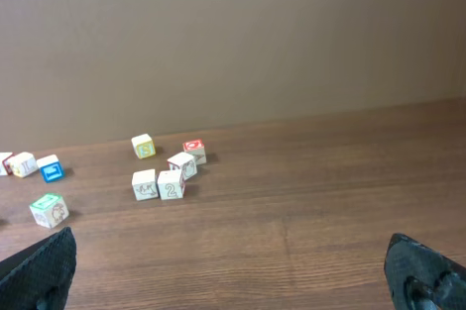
Operator: Reading this photo left to right like a line of text, which comes first, the pale cube at (145,177) or the neighbour cube at (50,210)?
Robot: the neighbour cube
Operator: In a Ken Burns effect going from the neighbour cube at (50,210) to the pale cube at (145,177), does the view drift left or right?
Robot: right
